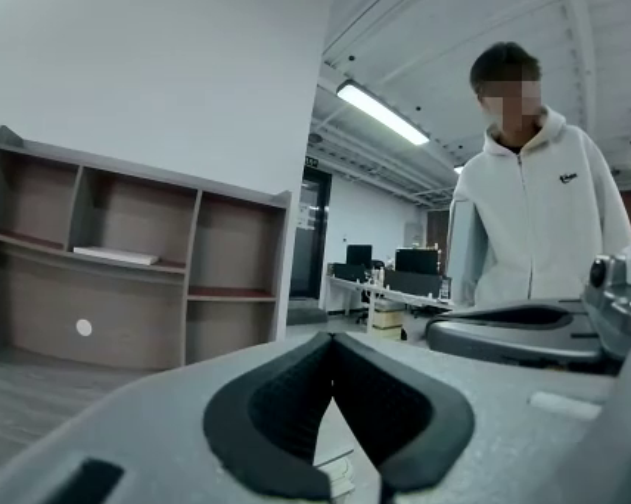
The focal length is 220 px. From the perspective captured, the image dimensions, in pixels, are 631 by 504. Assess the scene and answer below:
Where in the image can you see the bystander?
(535, 221)

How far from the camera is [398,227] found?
490.3 centimetres

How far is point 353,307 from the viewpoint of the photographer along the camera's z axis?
4.38 m

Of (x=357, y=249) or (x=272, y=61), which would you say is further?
(x=357, y=249)

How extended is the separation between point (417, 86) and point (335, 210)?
8.545ft

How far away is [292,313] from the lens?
11.809ft

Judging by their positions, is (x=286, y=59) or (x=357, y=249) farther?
(x=357, y=249)

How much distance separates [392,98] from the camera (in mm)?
2023

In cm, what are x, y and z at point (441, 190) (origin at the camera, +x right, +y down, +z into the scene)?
(270.1, -127.6, 421.4)

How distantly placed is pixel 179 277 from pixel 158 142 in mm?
413

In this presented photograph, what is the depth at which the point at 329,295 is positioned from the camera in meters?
4.09

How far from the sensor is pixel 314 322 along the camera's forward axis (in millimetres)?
3698

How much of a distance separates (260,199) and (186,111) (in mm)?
393

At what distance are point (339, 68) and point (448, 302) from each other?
2.60 meters

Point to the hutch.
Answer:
(124, 282)

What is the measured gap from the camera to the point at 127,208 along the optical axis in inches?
20.95

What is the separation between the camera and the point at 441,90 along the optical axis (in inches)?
68.48

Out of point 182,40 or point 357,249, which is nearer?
point 182,40

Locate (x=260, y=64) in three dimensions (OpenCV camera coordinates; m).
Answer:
(-0.230, -0.724, 0.682)
